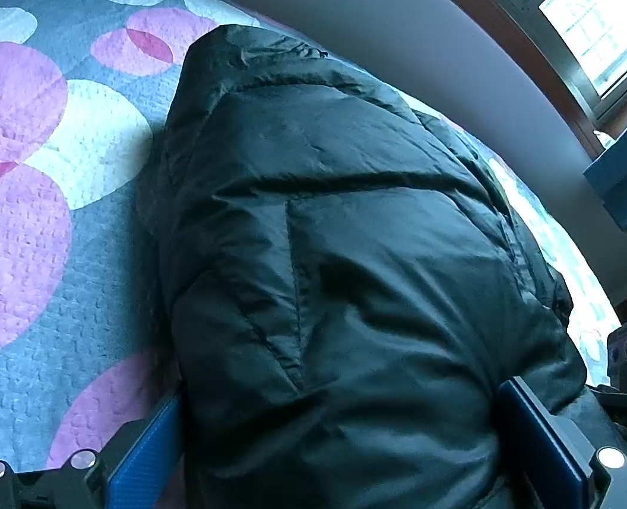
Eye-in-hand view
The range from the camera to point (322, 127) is 14 cm.
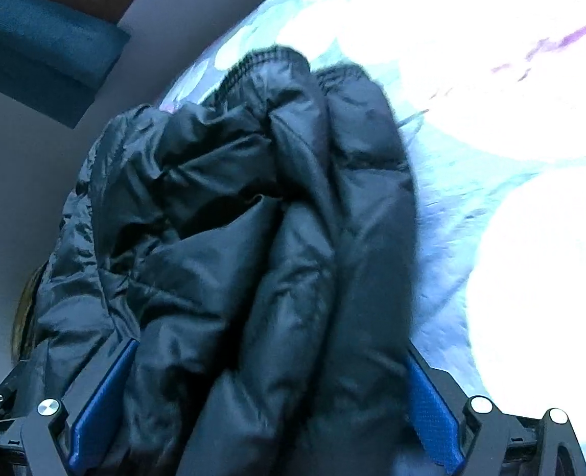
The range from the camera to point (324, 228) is 10 cm.
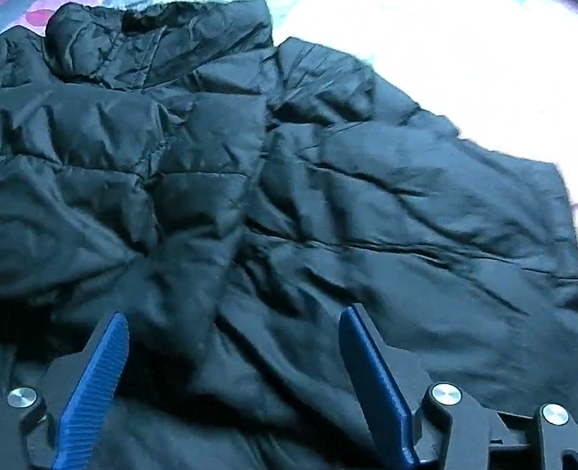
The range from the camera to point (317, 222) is 18 cm.
